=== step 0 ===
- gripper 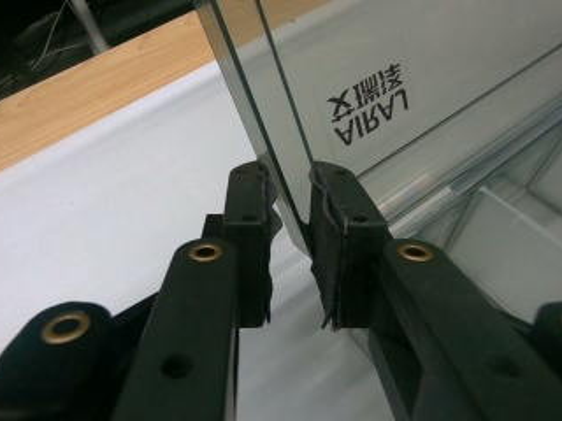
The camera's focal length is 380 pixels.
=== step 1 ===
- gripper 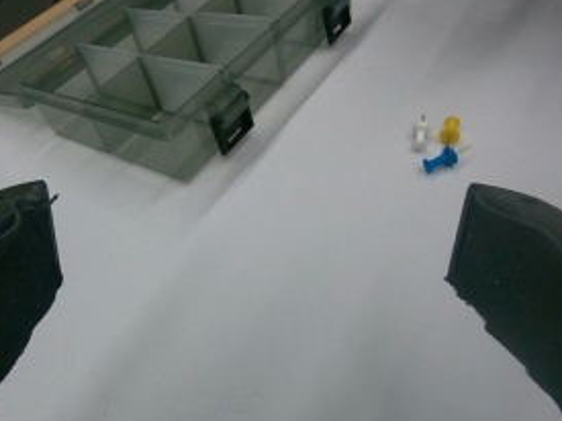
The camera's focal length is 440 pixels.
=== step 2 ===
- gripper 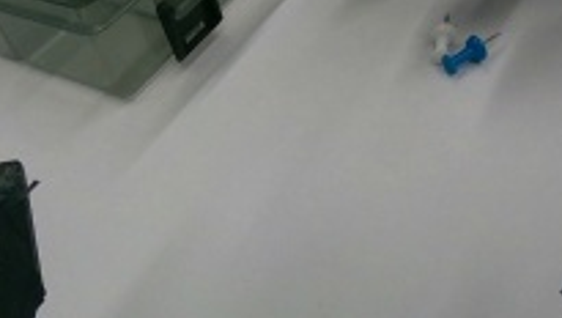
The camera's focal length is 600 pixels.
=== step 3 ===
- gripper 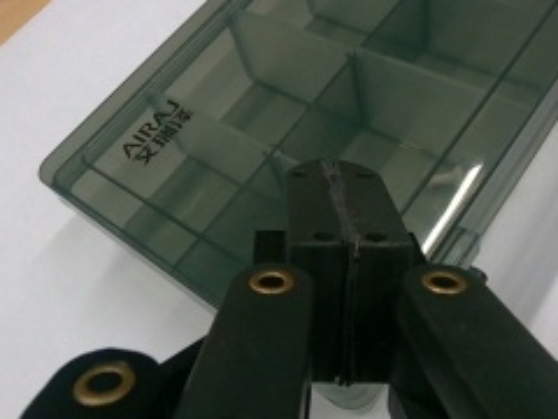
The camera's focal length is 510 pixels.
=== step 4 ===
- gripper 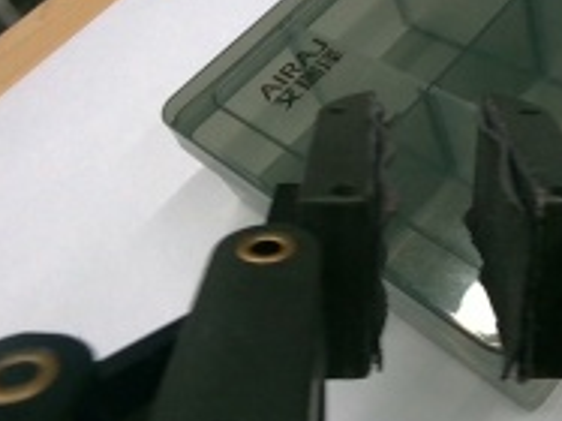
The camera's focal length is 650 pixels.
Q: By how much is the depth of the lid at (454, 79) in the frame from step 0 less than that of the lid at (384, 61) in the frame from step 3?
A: 6.3cm.
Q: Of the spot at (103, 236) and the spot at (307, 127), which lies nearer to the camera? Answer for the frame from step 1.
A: The spot at (103, 236).
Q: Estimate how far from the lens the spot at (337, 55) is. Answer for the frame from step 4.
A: 19.3cm.
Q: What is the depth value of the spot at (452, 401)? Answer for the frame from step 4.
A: 16.5cm.
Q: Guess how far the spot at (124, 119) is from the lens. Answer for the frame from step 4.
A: 29.1cm.
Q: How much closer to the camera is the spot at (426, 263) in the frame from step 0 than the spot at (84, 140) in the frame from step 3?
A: 11.0cm.
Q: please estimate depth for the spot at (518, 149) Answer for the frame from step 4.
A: 9.3cm.
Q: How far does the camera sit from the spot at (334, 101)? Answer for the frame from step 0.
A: 9.4cm.
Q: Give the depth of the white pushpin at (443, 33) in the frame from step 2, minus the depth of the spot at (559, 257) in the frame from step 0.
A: 12.3cm.
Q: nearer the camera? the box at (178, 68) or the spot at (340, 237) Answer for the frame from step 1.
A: The spot at (340, 237).
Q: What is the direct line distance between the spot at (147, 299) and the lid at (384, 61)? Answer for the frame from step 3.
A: 12.3cm.
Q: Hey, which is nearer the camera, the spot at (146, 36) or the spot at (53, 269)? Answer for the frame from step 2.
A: The spot at (53, 269).
